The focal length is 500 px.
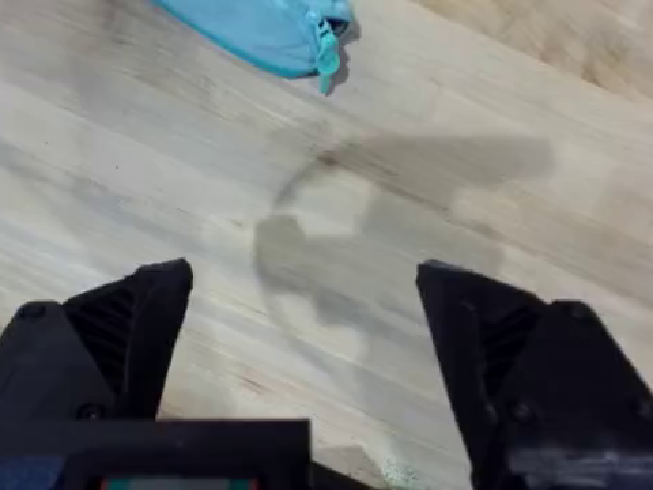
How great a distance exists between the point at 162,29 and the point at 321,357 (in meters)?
0.30

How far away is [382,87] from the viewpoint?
389 mm

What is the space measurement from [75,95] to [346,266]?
262 millimetres

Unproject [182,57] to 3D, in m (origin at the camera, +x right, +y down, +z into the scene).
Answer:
(-0.114, -0.149, 0.388)

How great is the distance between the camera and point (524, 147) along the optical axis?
394 mm

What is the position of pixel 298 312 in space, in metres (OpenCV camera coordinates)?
(-0.024, 0.057, 0.422)

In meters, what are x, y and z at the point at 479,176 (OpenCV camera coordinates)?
(0.121, -0.054, 0.399)

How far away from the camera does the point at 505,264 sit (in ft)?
1.35

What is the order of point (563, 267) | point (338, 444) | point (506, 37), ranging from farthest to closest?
point (338, 444) → point (563, 267) → point (506, 37)

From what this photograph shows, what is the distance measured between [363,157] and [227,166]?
0.362 feet

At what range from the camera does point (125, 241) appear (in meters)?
0.41

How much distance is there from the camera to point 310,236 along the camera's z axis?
0.41 m

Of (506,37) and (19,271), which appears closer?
(506,37)

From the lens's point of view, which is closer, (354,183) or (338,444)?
(354,183)

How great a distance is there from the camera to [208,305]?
42.2cm

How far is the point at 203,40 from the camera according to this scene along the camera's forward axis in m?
0.39

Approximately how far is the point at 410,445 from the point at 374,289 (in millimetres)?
144

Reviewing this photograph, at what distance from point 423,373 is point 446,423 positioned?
0.164 feet

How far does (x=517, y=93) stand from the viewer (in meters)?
0.39

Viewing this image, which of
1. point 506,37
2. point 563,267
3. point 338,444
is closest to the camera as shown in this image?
point 506,37

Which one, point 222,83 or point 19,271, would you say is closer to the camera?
point 222,83

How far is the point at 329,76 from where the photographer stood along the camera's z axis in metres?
0.39

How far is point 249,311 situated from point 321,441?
0.13 m
